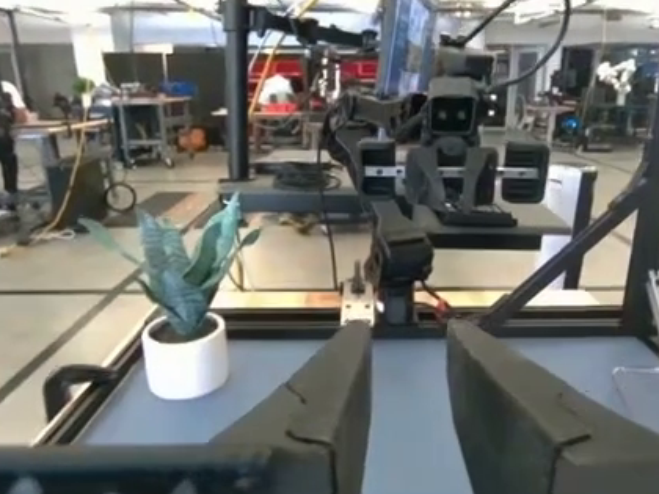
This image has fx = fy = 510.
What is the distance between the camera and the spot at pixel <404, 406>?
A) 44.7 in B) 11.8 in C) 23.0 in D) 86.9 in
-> C
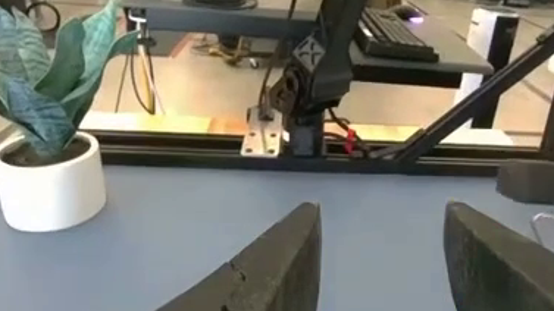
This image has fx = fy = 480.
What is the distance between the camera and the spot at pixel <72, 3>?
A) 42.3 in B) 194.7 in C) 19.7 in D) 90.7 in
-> B
